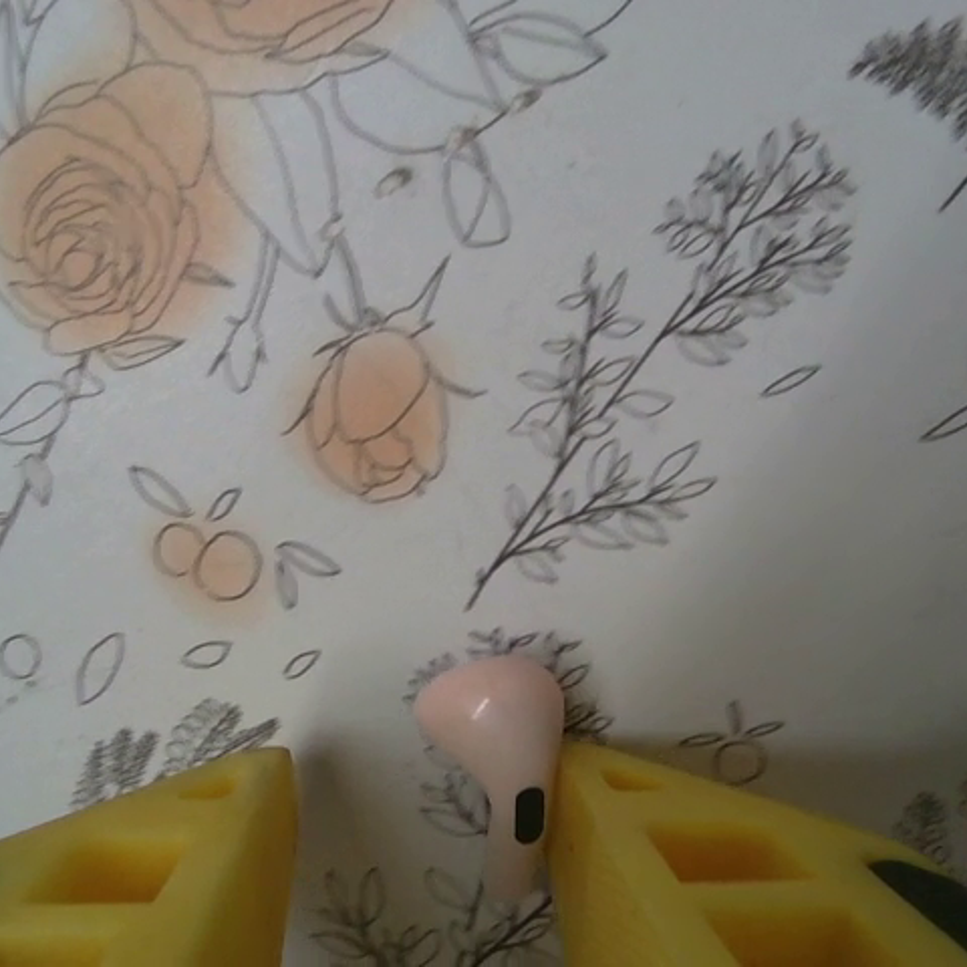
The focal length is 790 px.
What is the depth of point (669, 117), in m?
0.08
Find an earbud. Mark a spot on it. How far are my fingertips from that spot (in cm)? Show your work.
Where the fingertips would meet: pixel (418, 782), depth ≈ 9.3 cm
Earbud: pixel (490, 750), depth ≈ 8.6 cm
Forward = object depth - fingertip depth = 8.6 - 9.3 = -0.7 cm
Right of the fingertips ≈ 0.8 cm
Down from the fingertips ≈ -0.6 cm
Distance = √(forward² + right² + down²) = √((-0.7)² + 0.8² + (-0.6)²) = 1.2 cm
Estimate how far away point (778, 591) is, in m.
0.09
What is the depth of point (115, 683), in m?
0.10
